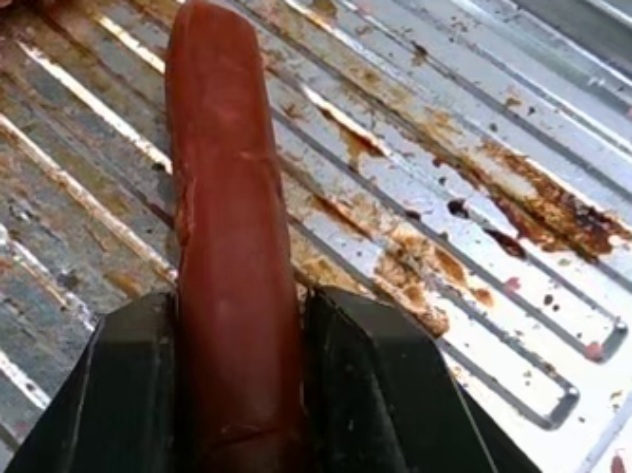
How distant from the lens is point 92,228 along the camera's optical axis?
113mm

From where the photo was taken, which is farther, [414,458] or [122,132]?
[122,132]

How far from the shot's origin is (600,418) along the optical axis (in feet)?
0.373

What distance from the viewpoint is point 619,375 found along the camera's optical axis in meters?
0.117

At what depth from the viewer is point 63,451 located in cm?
6.4

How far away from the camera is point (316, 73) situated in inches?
5.18

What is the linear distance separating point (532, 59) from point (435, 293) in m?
0.049

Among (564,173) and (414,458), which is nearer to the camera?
(414,458)

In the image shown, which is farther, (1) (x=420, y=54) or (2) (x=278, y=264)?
(1) (x=420, y=54)

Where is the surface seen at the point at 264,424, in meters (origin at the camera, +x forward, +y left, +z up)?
(0.082, 0.006, -0.021)

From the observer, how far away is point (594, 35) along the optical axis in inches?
5.51

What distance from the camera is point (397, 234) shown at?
122 mm

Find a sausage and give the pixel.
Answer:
[228, 270]

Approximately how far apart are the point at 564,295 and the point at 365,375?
0.058 metres

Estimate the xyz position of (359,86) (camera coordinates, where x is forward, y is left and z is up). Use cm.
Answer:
(13.2, -0.7, 2.6)

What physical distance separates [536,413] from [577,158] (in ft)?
0.145

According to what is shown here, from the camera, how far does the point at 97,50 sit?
0.126 meters
